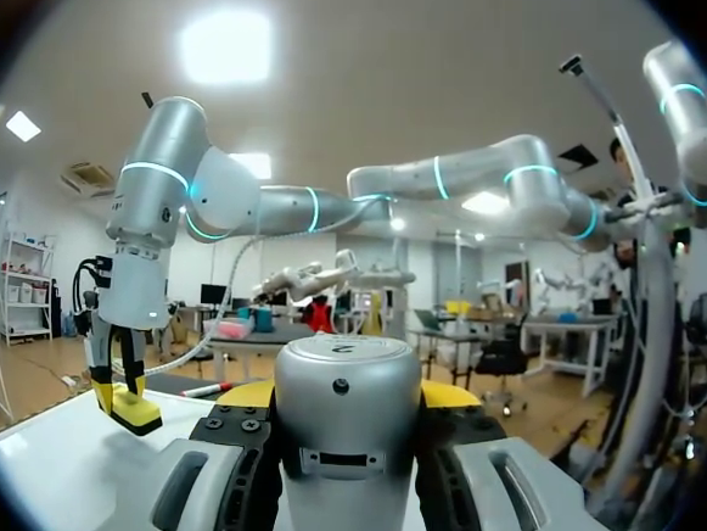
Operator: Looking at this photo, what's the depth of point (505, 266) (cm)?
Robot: ~521.5 centimetres
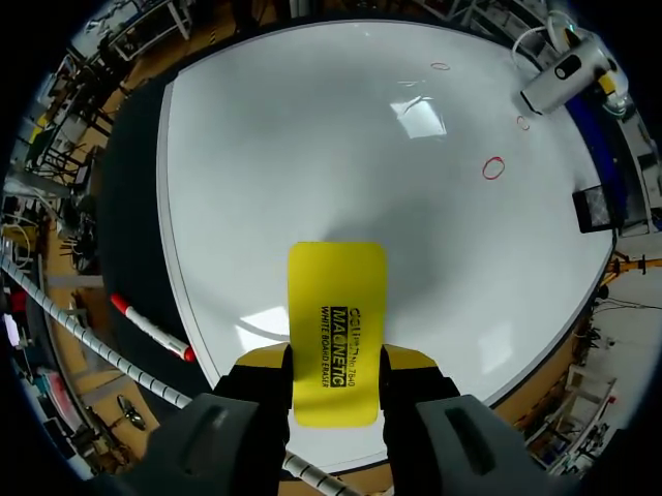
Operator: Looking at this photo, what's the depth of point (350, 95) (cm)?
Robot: ~18.5 centimetres
